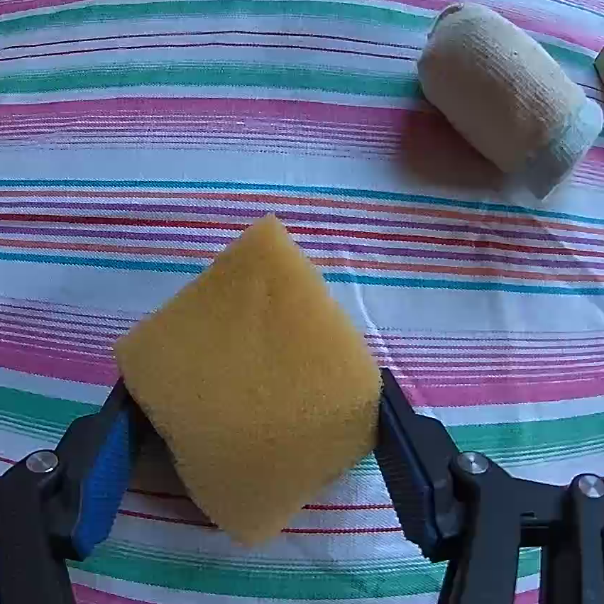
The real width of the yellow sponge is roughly 2 inches.
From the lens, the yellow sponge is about 4 inches away.
